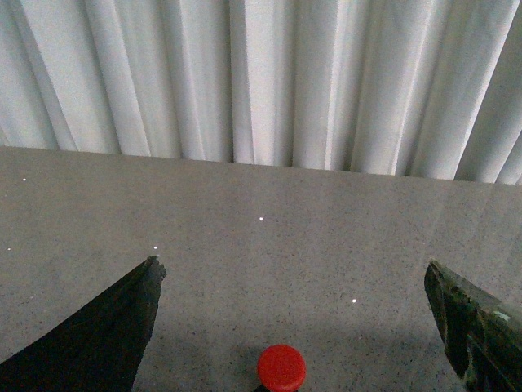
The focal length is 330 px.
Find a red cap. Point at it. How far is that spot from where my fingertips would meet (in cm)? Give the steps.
Where the fingertips would meet: at (289, 269), depth: about 10.2 cm
Red cap: at (281, 367), depth: about 24.6 cm
Ahead = object depth - fingertip depth = 24.6 - 10.2 = 14.4 cm
Right of the fingertips: about 0.7 cm
Down from the fingertips: about 10.5 cm
Straight-line distance = sqrt(ahead^2 + right^2 + down^2) = sqrt(14.4^2 + 0.7^2 + 10.5^2) = 17.8 cm
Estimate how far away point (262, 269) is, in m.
0.448
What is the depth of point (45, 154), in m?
0.799
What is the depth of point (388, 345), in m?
0.343
